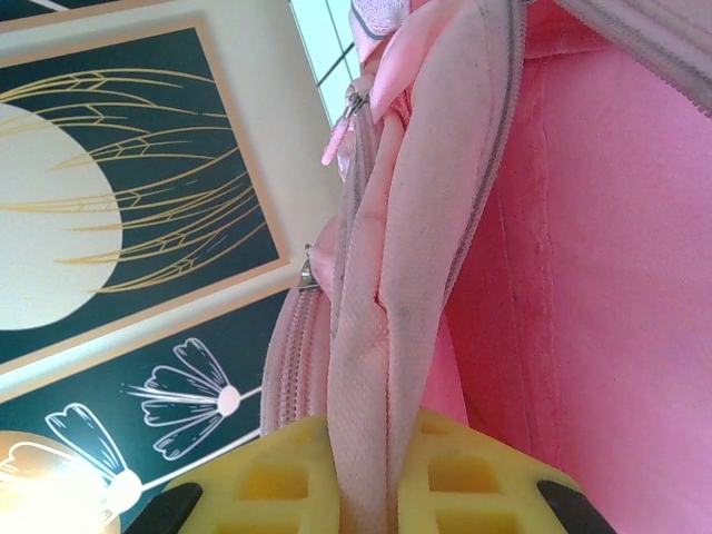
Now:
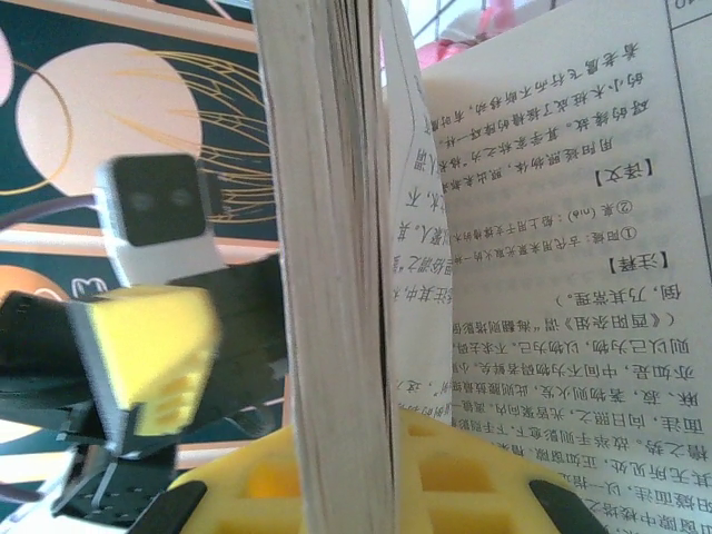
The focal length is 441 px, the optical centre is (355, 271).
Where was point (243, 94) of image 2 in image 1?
[133, 105]
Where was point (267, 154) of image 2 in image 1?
[201, 166]
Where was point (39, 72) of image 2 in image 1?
out of view
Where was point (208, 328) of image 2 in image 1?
out of view
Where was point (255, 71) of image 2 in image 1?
[136, 68]
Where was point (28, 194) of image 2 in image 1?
out of view
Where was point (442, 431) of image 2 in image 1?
on the gripper
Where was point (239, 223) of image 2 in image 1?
[204, 265]
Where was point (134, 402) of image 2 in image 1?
out of view
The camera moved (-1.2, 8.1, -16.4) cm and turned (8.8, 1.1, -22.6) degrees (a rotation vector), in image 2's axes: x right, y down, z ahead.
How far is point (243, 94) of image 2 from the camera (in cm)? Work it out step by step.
Match in image 1: (133, 105)
Lens distortion: small
With the camera's turn undone = (133, 105) rotated by (-8.8, -1.1, 22.6) degrees = (200, 107)
Disparity in x = 200 - 243 = -43 px
Pixels from centre = 200 - 355 = -155 px
Depth = (focal length * move right - pixels from centre * move ahead) / disparity = (441 * (-1.2) - (-155) * (-16.4)) / (-43) = (-529.2 - 2542) / (-43) = -3071.2 / (-43) = 71.4 cm
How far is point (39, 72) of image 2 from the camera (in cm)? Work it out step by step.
Match in image 1: out of view, so can't triangulate
Depth ≈ 63.0 cm
